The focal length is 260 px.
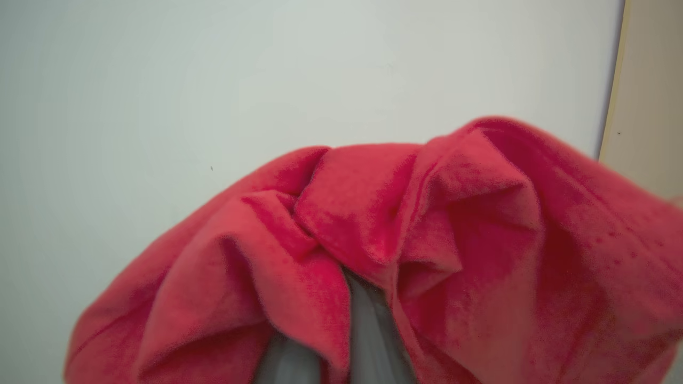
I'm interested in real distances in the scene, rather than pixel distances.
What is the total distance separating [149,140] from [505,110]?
902 mm

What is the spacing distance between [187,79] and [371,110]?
1.299 ft

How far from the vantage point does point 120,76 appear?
18.52 inches

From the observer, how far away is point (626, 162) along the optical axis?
87.4 centimetres

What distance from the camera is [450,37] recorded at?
642 mm

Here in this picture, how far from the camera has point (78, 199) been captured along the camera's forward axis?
0.495 m

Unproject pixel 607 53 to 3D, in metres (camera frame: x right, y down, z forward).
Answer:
(0.892, -0.531, 0.811)

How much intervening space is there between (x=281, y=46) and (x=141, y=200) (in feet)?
1.416

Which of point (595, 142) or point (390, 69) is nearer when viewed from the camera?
point (390, 69)

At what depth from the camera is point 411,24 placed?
1.986ft

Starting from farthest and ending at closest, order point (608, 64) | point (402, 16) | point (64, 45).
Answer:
point (608, 64) > point (402, 16) > point (64, 45)

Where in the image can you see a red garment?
[427, 239]

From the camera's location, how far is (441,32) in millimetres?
633

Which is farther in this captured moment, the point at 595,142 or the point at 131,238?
the point at 595,142

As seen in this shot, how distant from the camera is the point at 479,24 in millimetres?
654

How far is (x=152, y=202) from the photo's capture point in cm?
53.8

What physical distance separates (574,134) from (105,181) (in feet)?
4.366

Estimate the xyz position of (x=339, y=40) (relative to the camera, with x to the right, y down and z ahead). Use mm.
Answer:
(-4, -377, 569)
